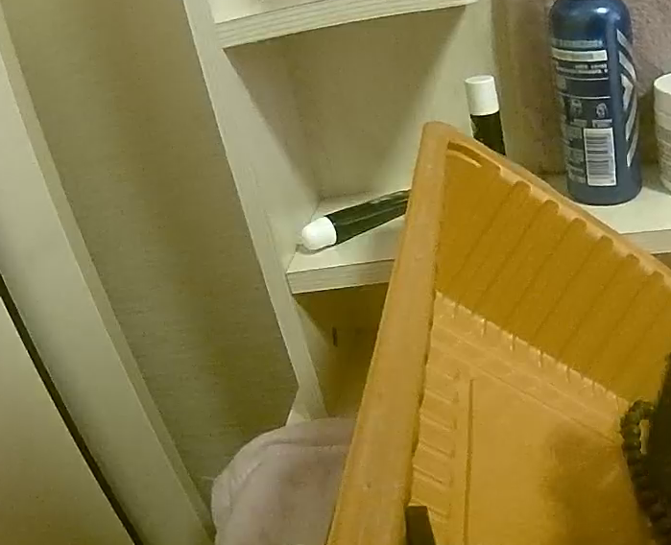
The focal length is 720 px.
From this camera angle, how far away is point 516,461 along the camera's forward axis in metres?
0.250

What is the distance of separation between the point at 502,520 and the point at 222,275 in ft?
1.019

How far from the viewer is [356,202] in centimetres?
42.2

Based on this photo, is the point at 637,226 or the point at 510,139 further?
the point at 510,139

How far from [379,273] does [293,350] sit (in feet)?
0.221

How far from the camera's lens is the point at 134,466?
0.528 metres

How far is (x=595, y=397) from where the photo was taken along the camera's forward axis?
316mm

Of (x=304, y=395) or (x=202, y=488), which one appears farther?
(x=202, y=488)

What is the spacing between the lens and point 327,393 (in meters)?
0.400

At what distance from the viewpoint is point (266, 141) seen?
1.172ft

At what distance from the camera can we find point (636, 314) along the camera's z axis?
314 mm

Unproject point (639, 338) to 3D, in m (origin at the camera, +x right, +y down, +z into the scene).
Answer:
(0.145, 0.029, 0.317)

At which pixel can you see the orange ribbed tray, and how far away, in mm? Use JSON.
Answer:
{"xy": [547, 352], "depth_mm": 321}

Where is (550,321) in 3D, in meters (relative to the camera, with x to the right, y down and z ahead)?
(0.098, 0.022, 0.316)

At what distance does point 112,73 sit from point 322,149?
0.142 metres

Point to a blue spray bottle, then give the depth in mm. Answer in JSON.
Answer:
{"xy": [595, 83], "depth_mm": 319}

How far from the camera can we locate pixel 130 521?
55.7 centimetres

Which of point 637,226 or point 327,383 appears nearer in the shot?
point 637,226

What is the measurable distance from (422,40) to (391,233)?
112 millimetres
